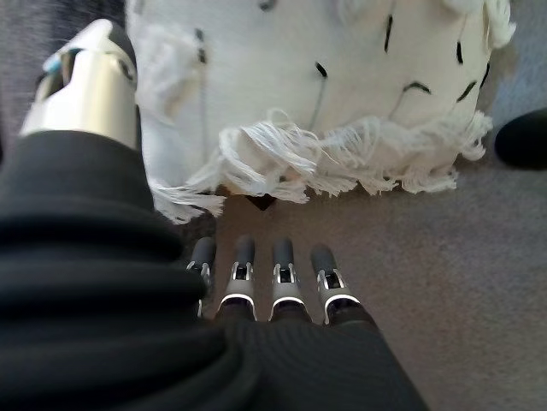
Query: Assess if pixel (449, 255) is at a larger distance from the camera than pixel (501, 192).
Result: Yes
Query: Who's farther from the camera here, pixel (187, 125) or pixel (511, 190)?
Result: Pixel (511, 190)
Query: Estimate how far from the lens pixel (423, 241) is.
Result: 344 millimeters
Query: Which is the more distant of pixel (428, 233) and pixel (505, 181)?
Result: Pixel (428, 233)
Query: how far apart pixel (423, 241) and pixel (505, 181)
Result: 111 millimeters
